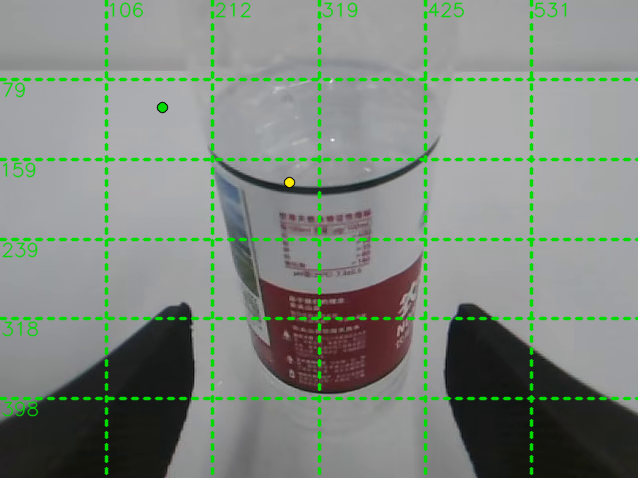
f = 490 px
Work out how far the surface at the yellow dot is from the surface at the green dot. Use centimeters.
30
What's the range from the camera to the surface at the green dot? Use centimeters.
38
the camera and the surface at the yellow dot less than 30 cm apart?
Yes.
